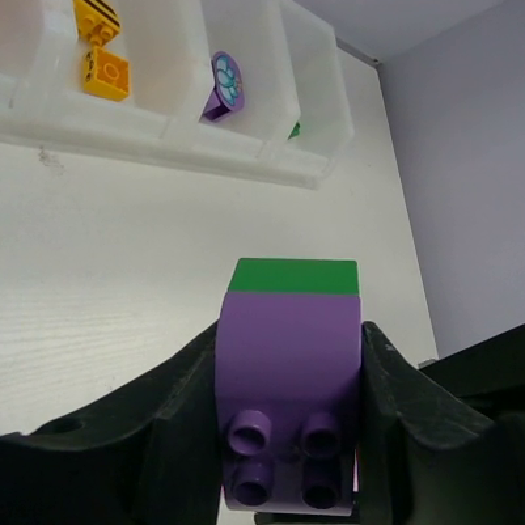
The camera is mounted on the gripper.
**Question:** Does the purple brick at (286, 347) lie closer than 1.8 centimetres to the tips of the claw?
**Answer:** Nope

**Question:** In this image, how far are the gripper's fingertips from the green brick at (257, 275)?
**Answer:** 3.4 centimetres

